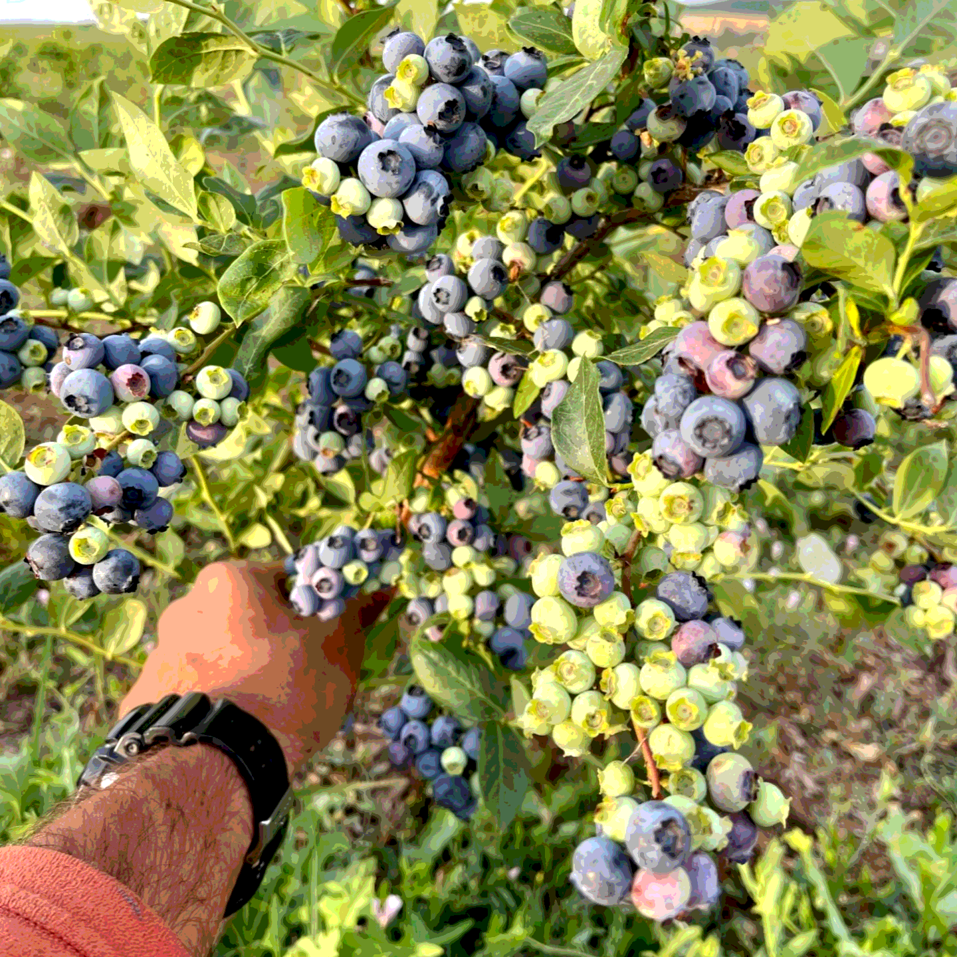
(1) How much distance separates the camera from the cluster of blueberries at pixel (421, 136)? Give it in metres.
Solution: Approx. 0.29 metres
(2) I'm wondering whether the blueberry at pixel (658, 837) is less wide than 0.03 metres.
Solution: Yes
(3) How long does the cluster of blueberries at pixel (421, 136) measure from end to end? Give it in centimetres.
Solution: Approx. 7 centimetres
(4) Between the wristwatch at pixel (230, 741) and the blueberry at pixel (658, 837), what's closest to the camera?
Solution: The blueberry
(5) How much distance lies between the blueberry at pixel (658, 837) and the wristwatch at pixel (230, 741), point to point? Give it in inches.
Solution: Approx. 9 inches
